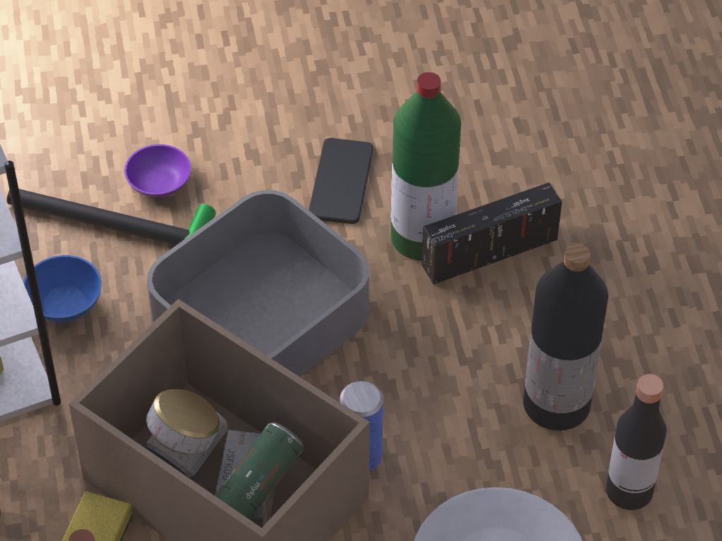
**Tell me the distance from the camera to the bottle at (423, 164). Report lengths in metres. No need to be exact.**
around 2.7 meters

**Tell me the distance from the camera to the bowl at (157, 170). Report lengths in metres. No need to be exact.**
around 2.9 meters

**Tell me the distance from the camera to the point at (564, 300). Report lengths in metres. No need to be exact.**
around 2.4 meters

